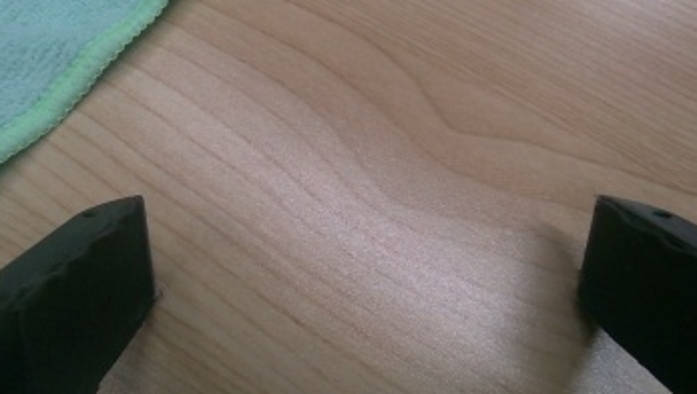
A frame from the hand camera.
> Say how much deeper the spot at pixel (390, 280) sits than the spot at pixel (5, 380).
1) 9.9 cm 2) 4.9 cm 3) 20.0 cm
2
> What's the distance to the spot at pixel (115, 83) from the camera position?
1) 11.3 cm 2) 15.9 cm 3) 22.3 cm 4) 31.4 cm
1
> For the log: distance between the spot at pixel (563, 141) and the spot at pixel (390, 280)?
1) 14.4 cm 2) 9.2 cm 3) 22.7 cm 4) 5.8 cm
4
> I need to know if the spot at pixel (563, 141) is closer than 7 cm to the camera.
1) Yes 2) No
2
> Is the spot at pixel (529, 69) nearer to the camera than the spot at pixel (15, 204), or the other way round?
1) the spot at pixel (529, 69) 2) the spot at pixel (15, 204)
2
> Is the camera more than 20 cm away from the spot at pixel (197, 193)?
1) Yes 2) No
2
